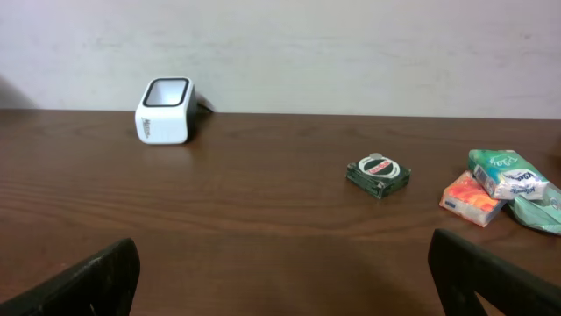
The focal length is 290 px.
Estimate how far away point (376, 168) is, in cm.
39.5
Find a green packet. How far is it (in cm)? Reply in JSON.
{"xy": [536, 213], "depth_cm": 31.6}
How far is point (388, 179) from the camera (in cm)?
37.3
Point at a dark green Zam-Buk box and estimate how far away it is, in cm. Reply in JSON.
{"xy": [377, 174], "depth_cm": 38.4}
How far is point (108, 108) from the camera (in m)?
0.648
